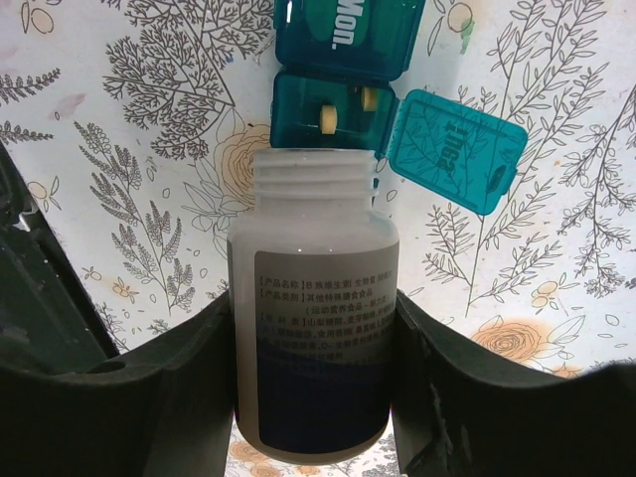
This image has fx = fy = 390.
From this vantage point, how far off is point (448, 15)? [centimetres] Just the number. 12.6
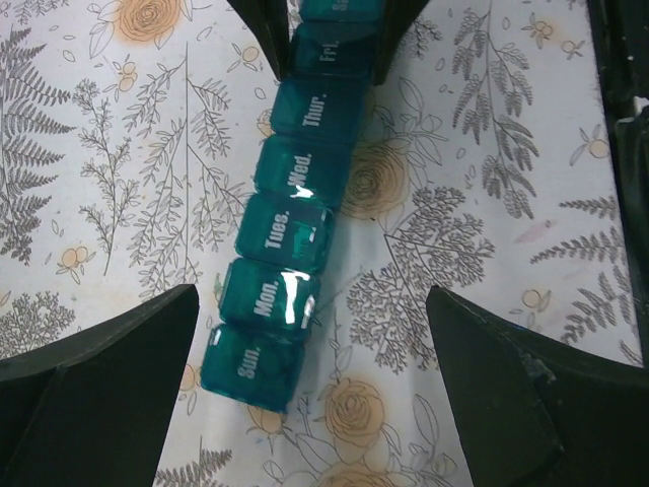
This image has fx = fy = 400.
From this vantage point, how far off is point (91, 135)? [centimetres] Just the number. 22.8
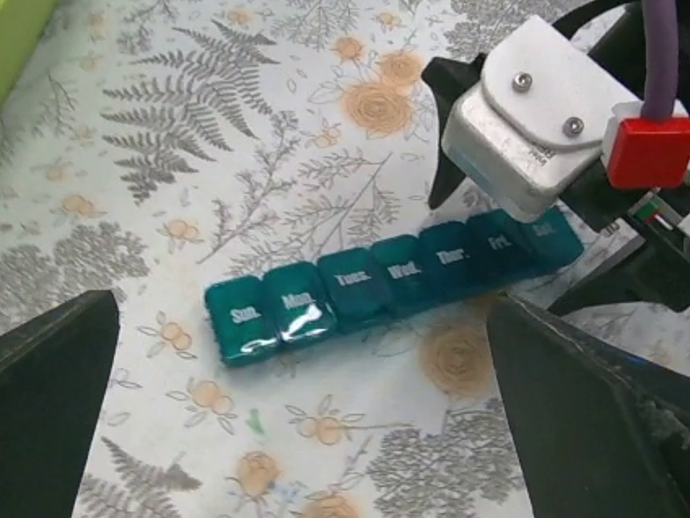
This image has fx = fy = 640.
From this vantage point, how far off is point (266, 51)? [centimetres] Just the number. 42.1
